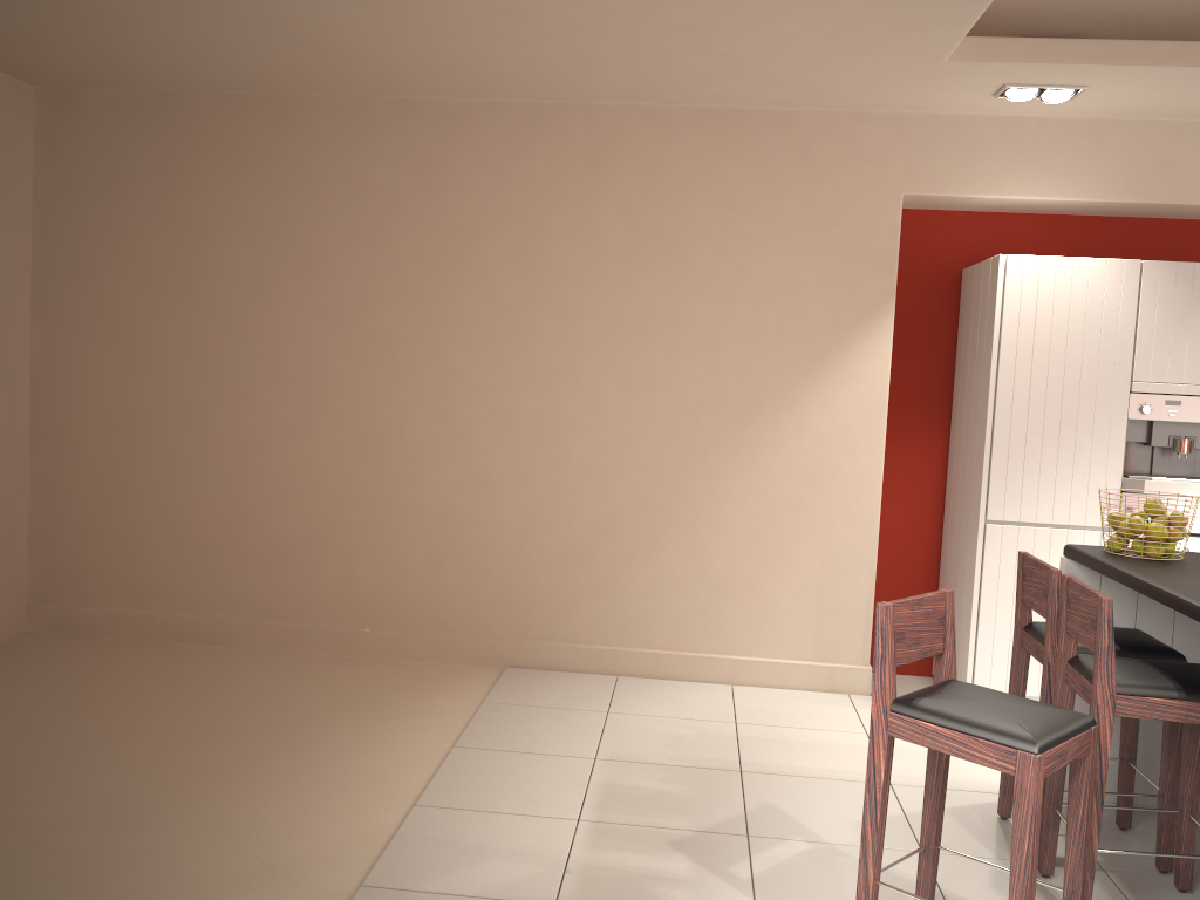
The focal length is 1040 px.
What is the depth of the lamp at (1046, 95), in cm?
478.4
